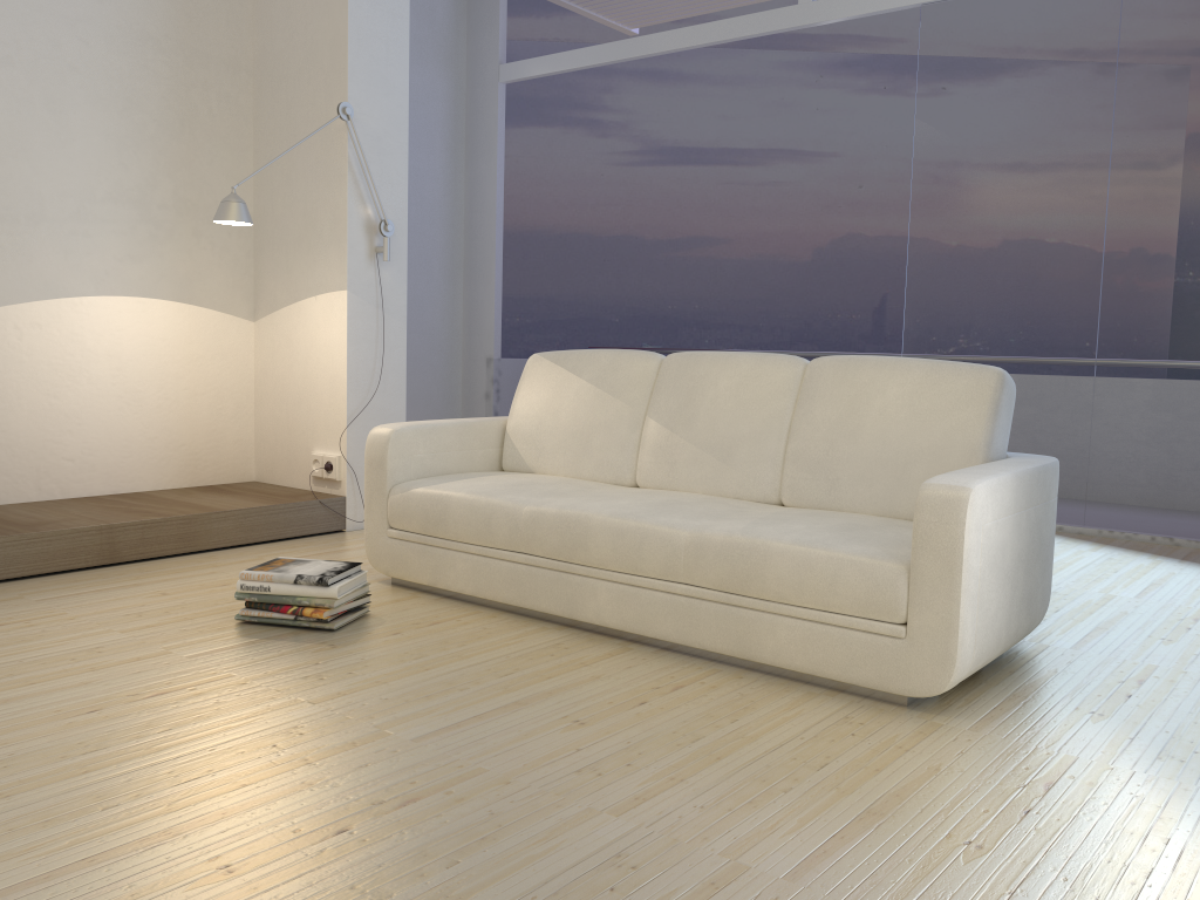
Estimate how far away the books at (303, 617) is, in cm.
322.3
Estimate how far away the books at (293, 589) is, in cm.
321.4
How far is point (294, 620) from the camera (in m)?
3.214
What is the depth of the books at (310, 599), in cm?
321.7
